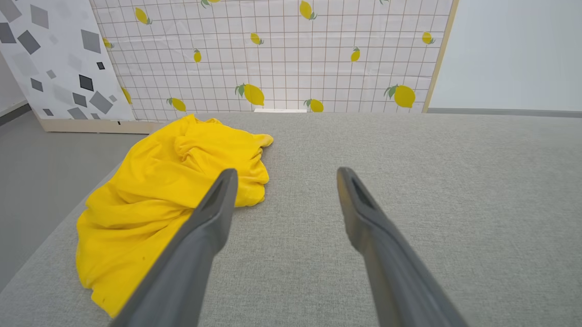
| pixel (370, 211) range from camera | 0.082 m |
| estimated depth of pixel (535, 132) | 0.427 m |
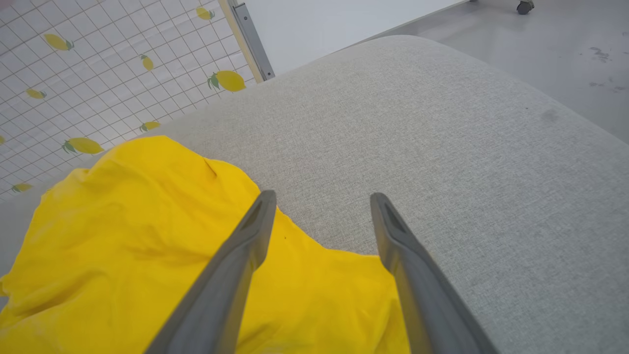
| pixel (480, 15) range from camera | 1.157 m |
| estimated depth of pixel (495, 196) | 0.192 m |
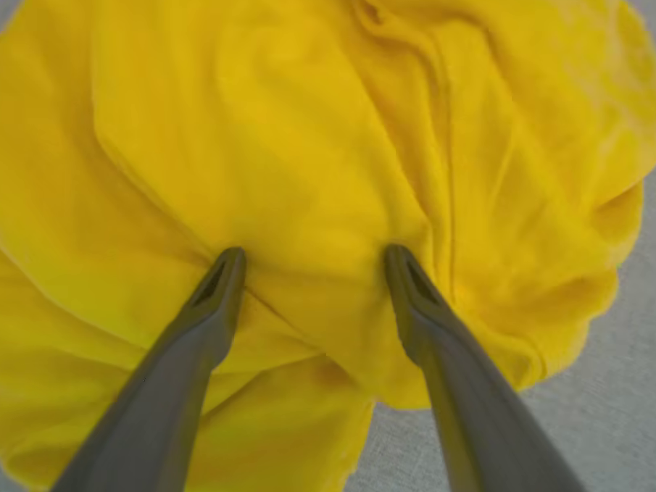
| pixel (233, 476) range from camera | 0.110 m |
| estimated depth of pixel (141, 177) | 0.098 m |
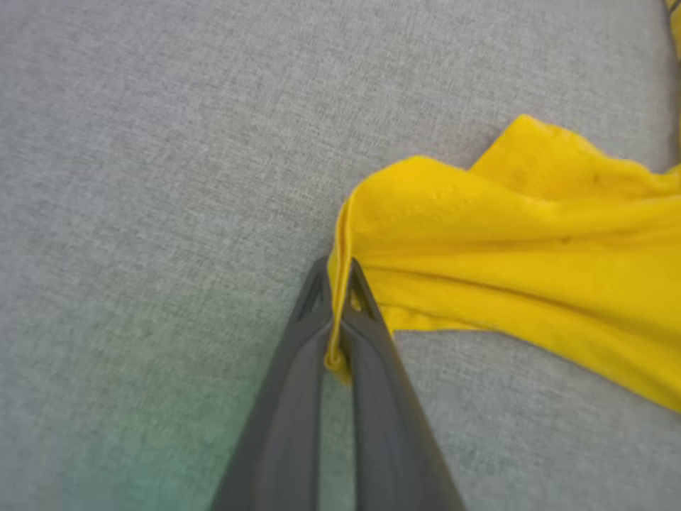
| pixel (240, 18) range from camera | 0.120 m |
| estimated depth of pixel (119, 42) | 0.111 m |
